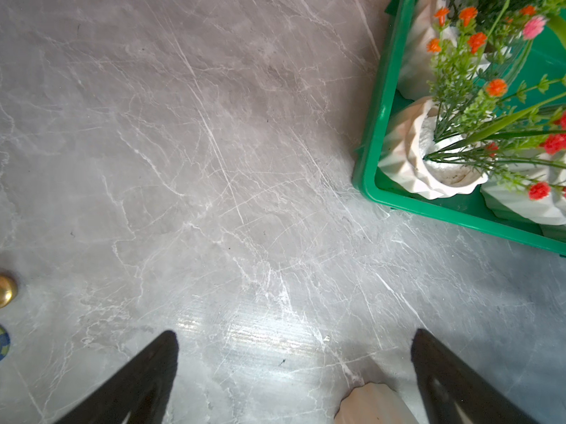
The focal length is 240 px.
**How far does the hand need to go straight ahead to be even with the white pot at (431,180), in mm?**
123 millimetres.

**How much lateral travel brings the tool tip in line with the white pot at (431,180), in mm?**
Right by 112 millimetres.

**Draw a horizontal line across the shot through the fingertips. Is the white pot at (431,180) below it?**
No.

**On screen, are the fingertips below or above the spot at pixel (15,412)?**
Above.

